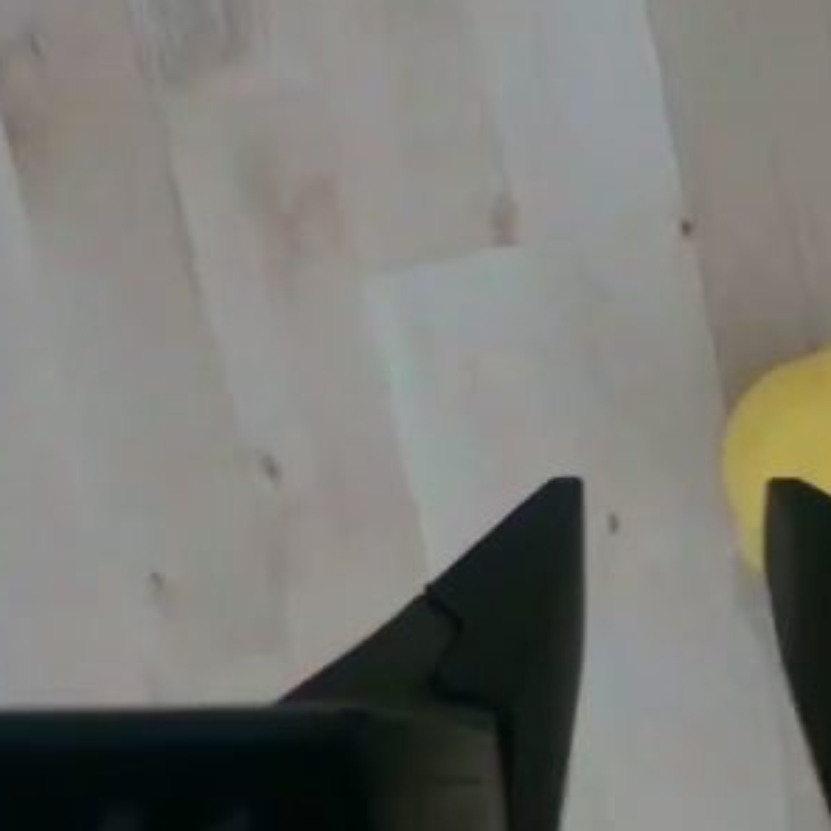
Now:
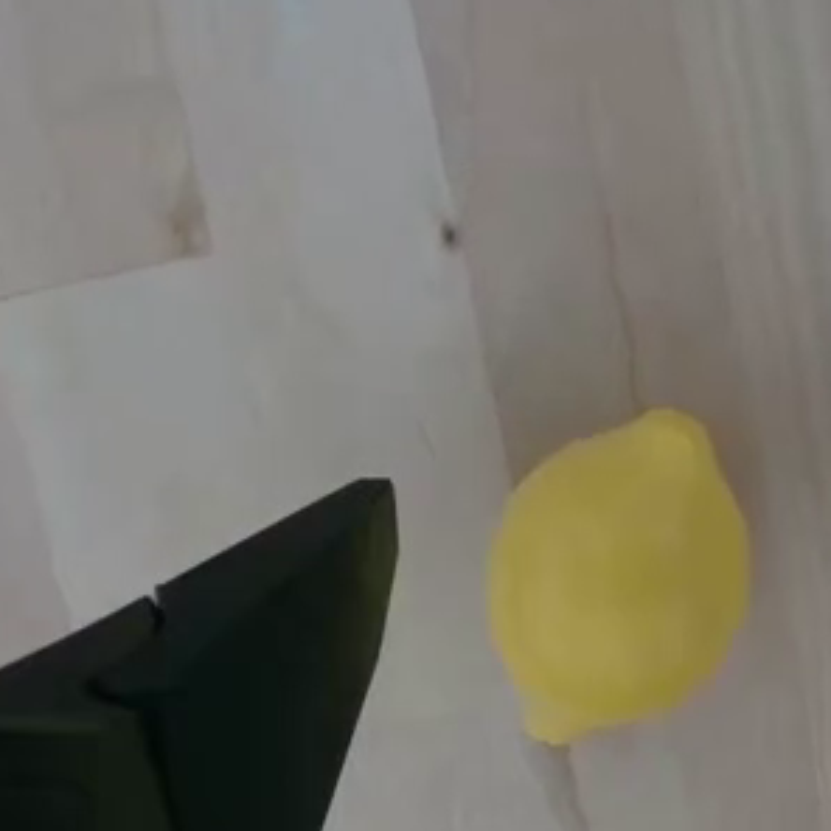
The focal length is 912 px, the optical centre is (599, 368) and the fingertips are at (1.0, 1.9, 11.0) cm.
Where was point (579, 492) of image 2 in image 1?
[790, 396]
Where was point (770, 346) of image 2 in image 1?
out of view
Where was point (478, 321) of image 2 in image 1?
[704, 286]
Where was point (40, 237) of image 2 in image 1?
[401, 234]
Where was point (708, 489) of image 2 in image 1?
out of view
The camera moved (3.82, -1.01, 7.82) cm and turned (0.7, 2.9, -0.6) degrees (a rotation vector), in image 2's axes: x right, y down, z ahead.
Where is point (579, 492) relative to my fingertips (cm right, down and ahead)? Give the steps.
In image 1: (790, 396)
Lens distortion: small
With the camera's turn undone = (790, 396) rotated by (-0.7, -2.9, 0.6) degrees = (742, 409)
Shift in x = 742 - 579 = 163 px
Pixels from centre = 742 - 599 = 143 px
Depth = (focal length * move right - pixels from centre * move ahead) / shift = (912 * 3.82 - 143 * 7.82) / 163 = (3483.84 - 1118.26) / 163 = 2365.58 / 163 = 14.5 cm
Right of the camera = (x - centre x) * depth / focal length = (579 - 599) * 14.5 / 912 = -0.3 cm
Down from the camera = (y - centre y) * depth / focal length = (492 - 368) * 14.5 / 912 = 2.0 cm
Offset = (right, down, depth) - fingertips = (-0.3, 2.0, 14.5) - (1.0, 1.9, 11.0) = (-1.3, 0.1, 3.5) cm
Is that point where the fingertips would close? no
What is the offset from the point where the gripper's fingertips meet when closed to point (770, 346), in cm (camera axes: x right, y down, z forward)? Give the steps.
In image 1: out of view, so can't triangulate
Depth by eye ≈ 16.8 cm
Right of the camera = (x - centre x) * depth / focal length = (770 - 599) * 16.8 / 912 = 3.2 cm
Down from the camera = (y - centre y) * depth / focal length = (346 - 368) * 16.8 / 912 = -0.4 cm
Offset = (right, down, depth) - fingertips = (3.2, -0.4, 16.8) - (1.0, 1.9, 11.0) = (2.2, -2.3, 5.8) cm
Is that point where the fingertips would close? no
